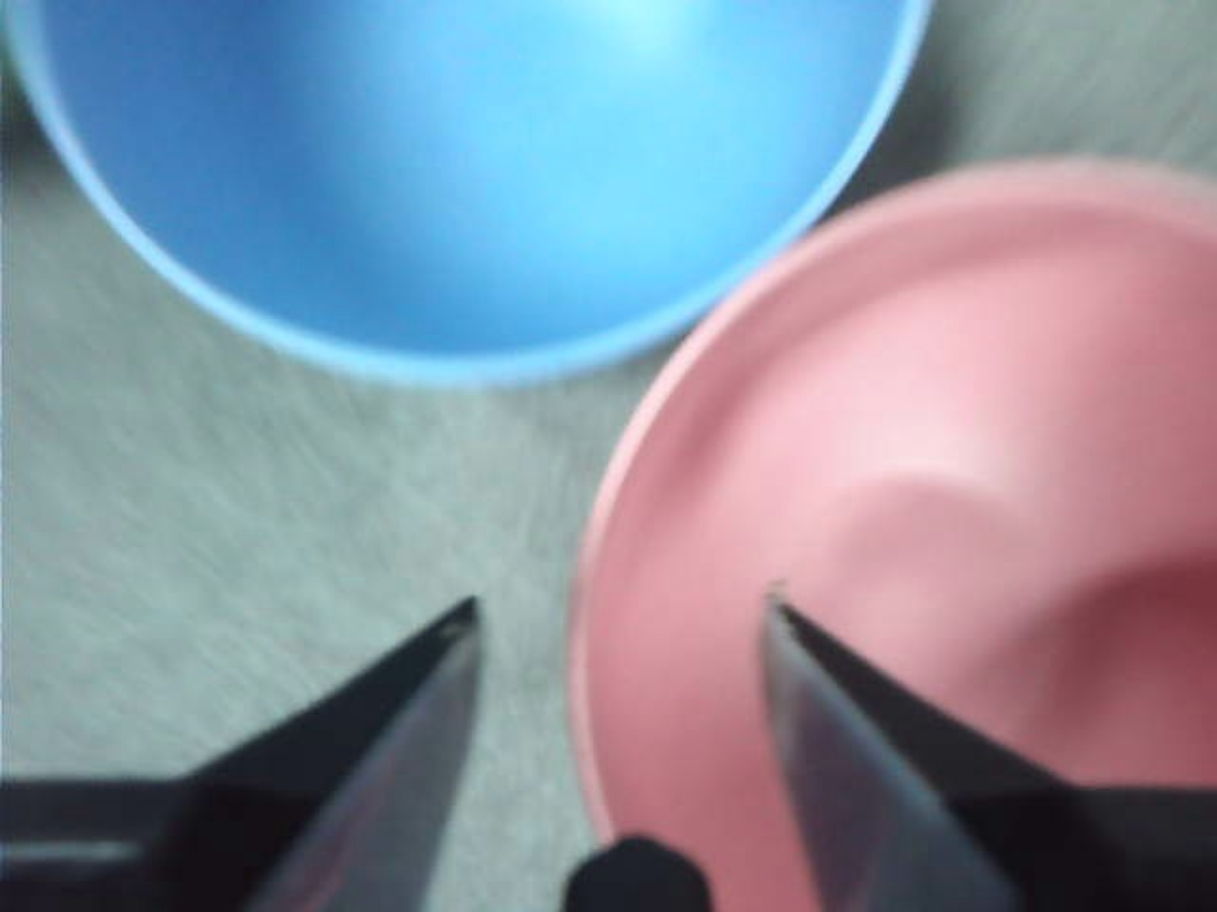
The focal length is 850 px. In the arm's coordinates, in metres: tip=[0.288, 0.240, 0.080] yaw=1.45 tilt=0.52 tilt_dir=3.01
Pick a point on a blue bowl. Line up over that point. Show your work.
Blue bowl: at (424, 190)
Where the gripper would land: (621, 613)
Offset right in the image ≈ -0.046 m
Offset up in the image ≈ 0.094 m
Image right, in the arm's axes = (cos(yaw), sin(yaw)) = (cos(1.45), sin(1.45)) = (0.121, 0.993)
Image up, in the arm's axes = (-sin(yaw), cos(yaw)) = (-0.993, 0.121)
Move = offset right * image right + offset up * image up = -0.046 * (0.121, 0.993) + 0.094 * (-0.993, 0.121) = (-0.099, -0.034) m
Target = tip + move = (0.288, 0.240) + (-0.099, -0.034) = (0.189, 0.206) m
Length of the move = sqrt((-0.099)^2 + (-0.034)^2) = 0.105 m
Already lined up (within 0.02 m)? 0.105 >= 0.02, so no
